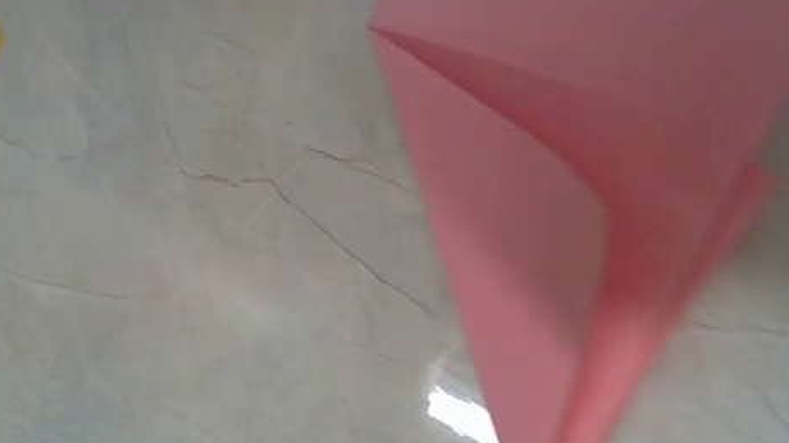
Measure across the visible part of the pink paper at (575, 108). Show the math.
Physical size ≈ 8.4 cm
Edges: (381, 62), (757, 151)
Size in pixels = sqrt((757 - 381)^2 + (151 - 62)^2) = 386 px
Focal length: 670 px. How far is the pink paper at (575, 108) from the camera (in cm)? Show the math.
Depth = focal length * physical size / size in pixels = 670 * 8.4 / 386 = 14.6 cm
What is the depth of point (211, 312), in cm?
21.1
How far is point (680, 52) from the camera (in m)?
0.13
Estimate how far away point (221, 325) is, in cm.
21.0
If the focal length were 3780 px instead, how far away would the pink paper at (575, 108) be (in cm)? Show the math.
Depth = focal length * physical size / size in pixels = 3780 * 8.4 / 386 = 82.3 cm
